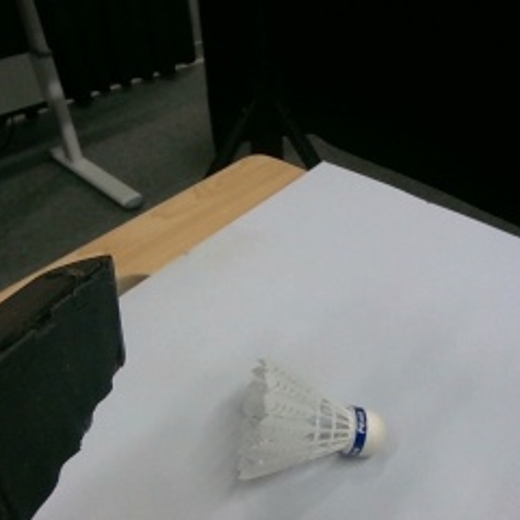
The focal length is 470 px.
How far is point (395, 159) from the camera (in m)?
1.272
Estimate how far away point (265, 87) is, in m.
1.389
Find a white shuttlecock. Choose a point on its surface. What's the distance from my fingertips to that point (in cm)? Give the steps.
Where the fingertips would meet: at (348, 288), depth: about 11.2 cm
White shuttlecock: at (308, 425), depth: about 23.6 cm
Ahead = object depth - fingertip depth = 23.6 - 11.2 = 12.4 cm
Right of the fingertips: about -0.8 cm
Down from the fingertips: about 7.7 cm
Straight-line distance = sqrt(ahead^2 + right^2 + down^2) = sqrt(12.4^2 + (-0.8)^2 + 7.7^2) = 14.6 cm
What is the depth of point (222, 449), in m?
0.266
